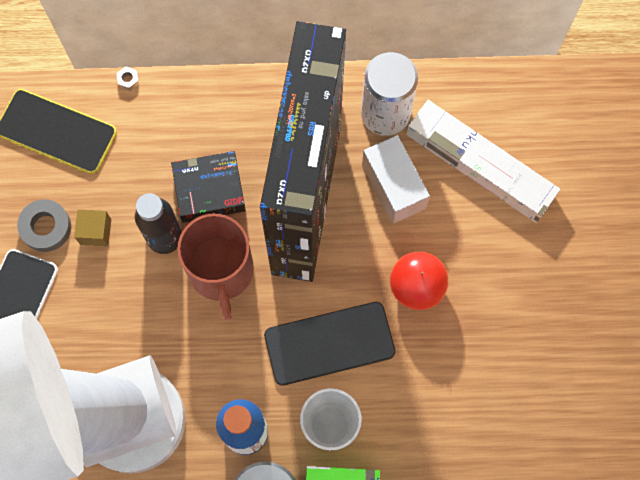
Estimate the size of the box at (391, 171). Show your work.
True span ≈ 10.0 cm
Edges: (377, 144), (413, 214)
Span in pixels = √((413 − 377)² + (214 − 144)²) = 79 px
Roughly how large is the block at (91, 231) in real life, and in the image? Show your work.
True span ≈ 4.5 cm
Edges: (90, 245), (94, 210)
Span in pixels = √((94 − 90)² + (245 − 210)²) = 35 px
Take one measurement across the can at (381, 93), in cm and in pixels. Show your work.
True span ≈ 6.3 cm
Edges: (363, 91), (414, 97)
Span in pixels = √((414 − 363)² + (97 − 91)²) = 51 px
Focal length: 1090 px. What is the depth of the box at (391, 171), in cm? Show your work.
Depth = focal length × true span ÷ span in pixels = 1090 × 10.0 ÷ 79 = 138.0 cm
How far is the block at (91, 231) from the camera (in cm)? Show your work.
Depth = focal length × true span ÷ span in pixels = 1090 × 4.5 ÷ 35 = 140.1 cm
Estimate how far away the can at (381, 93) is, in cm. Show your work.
Depth = focal length × true span ÷ span in pixels = 1090 × 6.3 ÷ 51 = 134.6 cm
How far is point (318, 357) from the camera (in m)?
1.349
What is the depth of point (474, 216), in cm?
140.7
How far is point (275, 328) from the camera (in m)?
1.359
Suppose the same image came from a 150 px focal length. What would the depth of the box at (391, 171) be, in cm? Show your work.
Depth = focal length × true span ÷ span in pixels = 150 × 10.0 ÷ 79 = 19.0 cm
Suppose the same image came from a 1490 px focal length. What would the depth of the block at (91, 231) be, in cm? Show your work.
Depth = focal length × true span ÷ span in pixels = 1490 × 4.5 ÷ 35 = 191.6 cm
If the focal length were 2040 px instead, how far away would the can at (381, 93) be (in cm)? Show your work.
Depth = focal length × true span ÷ span in pixels = 2040 × 6.3 ÷ 51 = 252.0 cm
